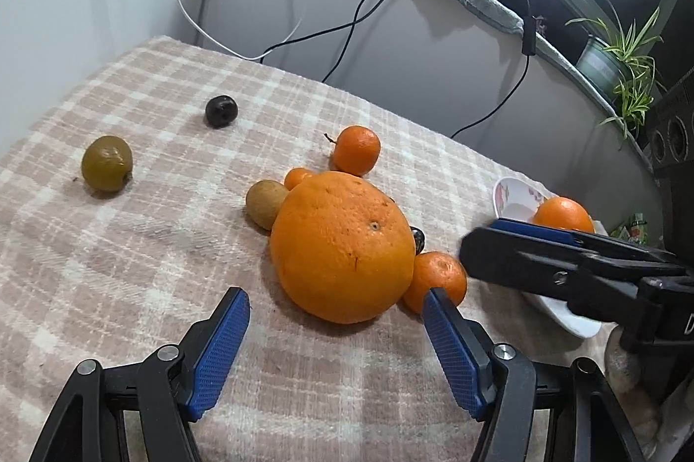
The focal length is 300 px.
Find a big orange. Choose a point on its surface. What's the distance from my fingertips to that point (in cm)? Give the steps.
Where the fingertips would meet: pixel (335, 291), depth ~ 13.1 cm
Big orange: pixel (345, 247), depth ~ 12.1 cm
Ahead = object depth - fingertip depth = 12.1 - 13.1 = -1.0 cm
Right of the fingertips ~ 0.4 cm
Down from the fingertips ~ -2.1 cm
Straight-line distance = sqrt(ahead**2 + right**2 + down**2) = sqrt((-1.0)**2 + 0.4**2 + (-2.1)**2) = 2.4 cm
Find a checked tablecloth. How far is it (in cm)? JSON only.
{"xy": [94, 279], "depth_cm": 10.8}
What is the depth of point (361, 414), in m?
0.119
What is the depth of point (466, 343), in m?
0.076
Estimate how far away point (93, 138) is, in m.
0.156
